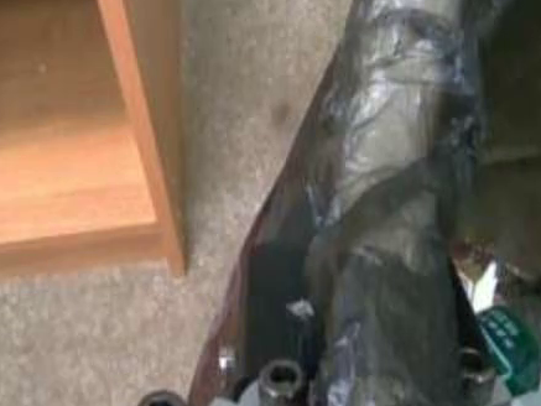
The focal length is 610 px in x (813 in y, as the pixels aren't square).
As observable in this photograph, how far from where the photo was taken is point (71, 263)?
1.636ft

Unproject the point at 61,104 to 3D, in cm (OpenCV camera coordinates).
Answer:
(-17.0, -6.0, 49.1)

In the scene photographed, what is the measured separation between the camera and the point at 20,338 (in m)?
0.482

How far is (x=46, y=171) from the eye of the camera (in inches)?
18.34

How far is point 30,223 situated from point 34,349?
3.29 inches

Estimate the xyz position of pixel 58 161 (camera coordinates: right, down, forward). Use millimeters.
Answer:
(-165, -24, 470)

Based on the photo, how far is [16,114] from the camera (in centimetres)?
48.8

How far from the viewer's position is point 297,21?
2.025 feet

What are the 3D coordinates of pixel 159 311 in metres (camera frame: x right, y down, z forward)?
(-0.091, 0.067, 0.492)

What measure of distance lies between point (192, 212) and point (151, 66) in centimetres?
15.3

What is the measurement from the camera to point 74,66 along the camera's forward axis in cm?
50.6

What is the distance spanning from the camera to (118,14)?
322 millimetres

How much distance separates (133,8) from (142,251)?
193 millimetres

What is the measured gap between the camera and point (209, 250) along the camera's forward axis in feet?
1.686

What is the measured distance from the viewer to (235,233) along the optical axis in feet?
1.713
